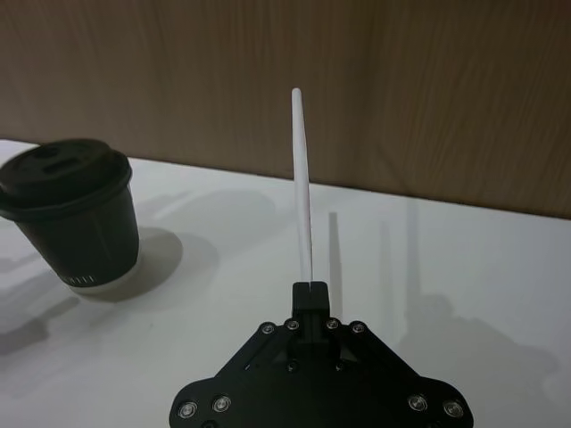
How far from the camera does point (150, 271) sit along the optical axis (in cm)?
27.5

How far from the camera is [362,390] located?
0.348 ft

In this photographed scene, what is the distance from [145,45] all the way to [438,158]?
12.91 inches

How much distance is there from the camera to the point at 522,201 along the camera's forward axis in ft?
1.200

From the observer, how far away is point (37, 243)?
0.237m

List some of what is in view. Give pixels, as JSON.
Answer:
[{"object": "straw", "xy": [302, 200]}]

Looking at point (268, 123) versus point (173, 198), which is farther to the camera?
point (268, 123)

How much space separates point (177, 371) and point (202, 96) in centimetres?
28.8

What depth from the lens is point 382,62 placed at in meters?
0.315

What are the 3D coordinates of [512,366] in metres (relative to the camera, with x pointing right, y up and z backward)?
(0.141, -0.096, -0.218)

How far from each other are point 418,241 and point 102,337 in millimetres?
254

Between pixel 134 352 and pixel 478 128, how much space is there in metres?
0.345

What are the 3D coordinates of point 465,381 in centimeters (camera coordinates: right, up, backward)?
(10.8, -10.1, -21.0)

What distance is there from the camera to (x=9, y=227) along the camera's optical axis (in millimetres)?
313

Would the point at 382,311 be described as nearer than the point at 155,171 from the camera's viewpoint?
Yes

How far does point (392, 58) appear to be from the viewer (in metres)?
0.311

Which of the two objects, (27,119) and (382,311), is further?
(27,119)

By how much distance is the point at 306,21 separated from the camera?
1.018 ft
